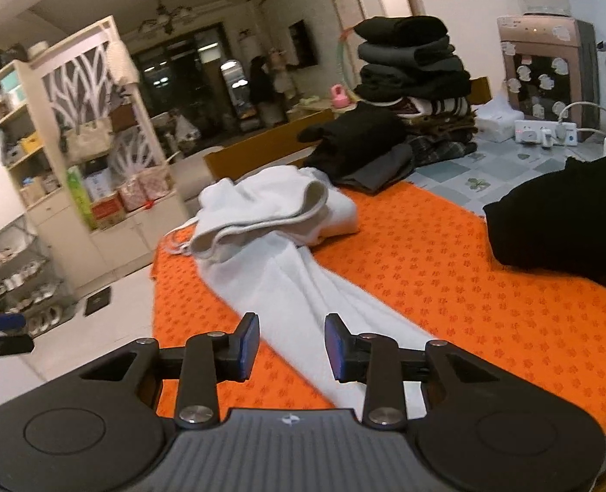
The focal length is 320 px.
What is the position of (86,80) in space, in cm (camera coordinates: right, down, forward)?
(-170.7, -132.6, 189.8)

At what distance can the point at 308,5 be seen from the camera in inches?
126.07

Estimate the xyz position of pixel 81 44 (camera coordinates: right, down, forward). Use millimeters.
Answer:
(-1738, -1608, 1734)

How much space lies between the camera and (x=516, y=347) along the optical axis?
28.2 cm

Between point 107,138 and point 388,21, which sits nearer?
point 388,21

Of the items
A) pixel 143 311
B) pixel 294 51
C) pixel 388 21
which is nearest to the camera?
pixel 388 21

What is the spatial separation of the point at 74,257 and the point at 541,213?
281.4 cm

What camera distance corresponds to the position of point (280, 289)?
412 millimetres

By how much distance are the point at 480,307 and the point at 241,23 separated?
5.959m

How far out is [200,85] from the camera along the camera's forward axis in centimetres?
481.0

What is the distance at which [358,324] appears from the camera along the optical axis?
33.9cm

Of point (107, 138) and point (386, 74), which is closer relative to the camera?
point (386, 74)

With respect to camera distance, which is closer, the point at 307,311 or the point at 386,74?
the point at 307,311

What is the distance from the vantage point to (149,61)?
4.289m

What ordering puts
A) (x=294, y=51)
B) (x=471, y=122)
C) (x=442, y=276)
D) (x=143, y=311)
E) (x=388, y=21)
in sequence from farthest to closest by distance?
(x=294, y=51) → (x=143, y=311) → (x=471, y=122) → (x=388, y=21) → (x=442, y=276)

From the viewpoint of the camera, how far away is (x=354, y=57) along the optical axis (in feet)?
10.059

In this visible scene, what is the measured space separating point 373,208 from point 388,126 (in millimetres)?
214

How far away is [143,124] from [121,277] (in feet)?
4.167

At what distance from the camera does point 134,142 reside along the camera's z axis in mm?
2275

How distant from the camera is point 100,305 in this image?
82.88 inches

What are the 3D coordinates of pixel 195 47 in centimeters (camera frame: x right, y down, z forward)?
(-180.8, -337.9, 453.7)

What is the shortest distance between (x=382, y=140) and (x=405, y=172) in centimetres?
8.6

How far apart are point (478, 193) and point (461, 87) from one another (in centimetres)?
28.6
